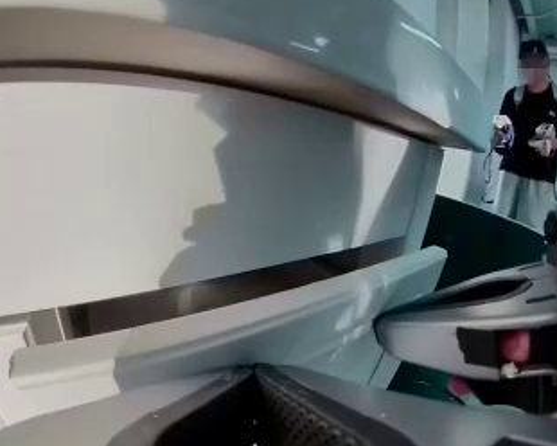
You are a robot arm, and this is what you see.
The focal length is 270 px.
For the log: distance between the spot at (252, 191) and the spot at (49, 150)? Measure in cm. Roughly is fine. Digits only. 9
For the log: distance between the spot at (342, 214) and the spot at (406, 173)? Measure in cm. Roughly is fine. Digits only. 9
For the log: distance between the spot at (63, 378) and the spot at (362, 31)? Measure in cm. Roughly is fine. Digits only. 16
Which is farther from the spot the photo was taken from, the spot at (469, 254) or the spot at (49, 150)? spot at (469, 254)
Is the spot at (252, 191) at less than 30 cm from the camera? Yes
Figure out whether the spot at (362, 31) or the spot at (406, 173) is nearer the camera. spot at (362, 31)
